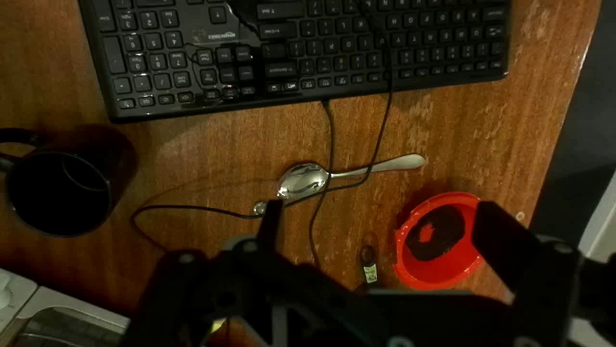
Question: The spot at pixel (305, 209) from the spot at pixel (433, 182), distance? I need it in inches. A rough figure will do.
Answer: Roughly 7 inches.

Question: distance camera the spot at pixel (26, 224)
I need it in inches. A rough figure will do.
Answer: Roughly 12 inches.

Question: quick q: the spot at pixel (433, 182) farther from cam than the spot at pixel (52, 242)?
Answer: Yep.

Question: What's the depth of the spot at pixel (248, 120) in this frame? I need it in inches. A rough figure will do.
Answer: Roughly 16 inches.

